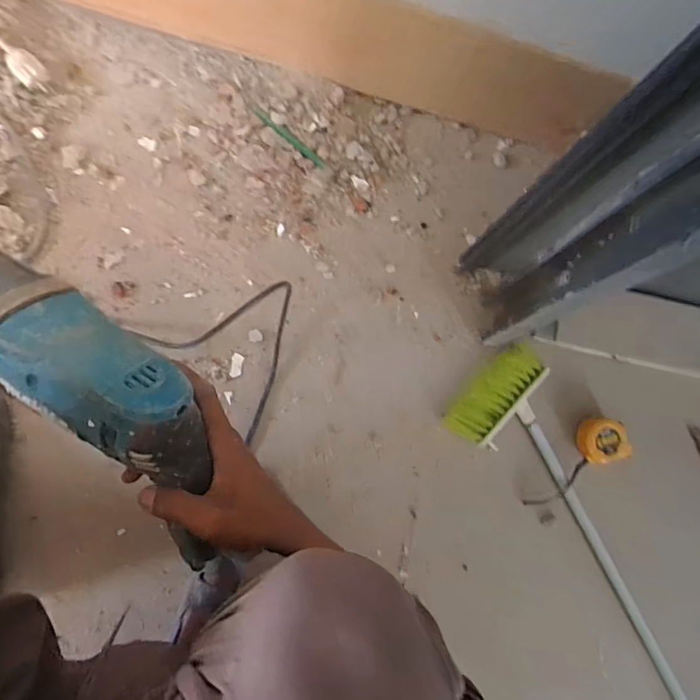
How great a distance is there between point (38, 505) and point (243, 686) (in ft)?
1.656

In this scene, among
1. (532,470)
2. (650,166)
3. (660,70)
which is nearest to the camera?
(660,70)

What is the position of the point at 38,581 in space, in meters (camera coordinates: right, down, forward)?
(-0.385, 0.287, 0.556)

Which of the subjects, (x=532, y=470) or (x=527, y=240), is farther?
(x=532, y=470)

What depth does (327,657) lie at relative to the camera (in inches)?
6.92

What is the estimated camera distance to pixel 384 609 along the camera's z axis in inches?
8.12

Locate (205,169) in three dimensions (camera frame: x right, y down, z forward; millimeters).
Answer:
(-204, -256, 635)

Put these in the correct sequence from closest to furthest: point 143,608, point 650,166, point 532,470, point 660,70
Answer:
point 660,70 < point 650,166 < point 143,608 < point 532,470

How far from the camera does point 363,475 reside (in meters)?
0.638

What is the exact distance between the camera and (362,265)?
0.654m

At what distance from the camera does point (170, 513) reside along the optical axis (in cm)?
30.6

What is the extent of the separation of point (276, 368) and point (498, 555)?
42.1cm

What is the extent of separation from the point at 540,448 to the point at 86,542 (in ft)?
2.065

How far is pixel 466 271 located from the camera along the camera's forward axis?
2.238ft

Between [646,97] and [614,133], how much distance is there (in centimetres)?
3.5

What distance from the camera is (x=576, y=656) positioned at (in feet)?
2.136

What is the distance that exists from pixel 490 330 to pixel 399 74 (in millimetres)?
380

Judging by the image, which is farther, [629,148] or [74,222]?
[74,222]

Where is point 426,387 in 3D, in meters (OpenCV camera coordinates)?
(0.113, 0.056, 0.660)

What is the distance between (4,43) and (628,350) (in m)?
1.056

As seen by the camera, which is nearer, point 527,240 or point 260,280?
point 527,240

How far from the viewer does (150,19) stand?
581 mm

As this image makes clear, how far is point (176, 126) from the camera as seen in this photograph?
0.631 meters
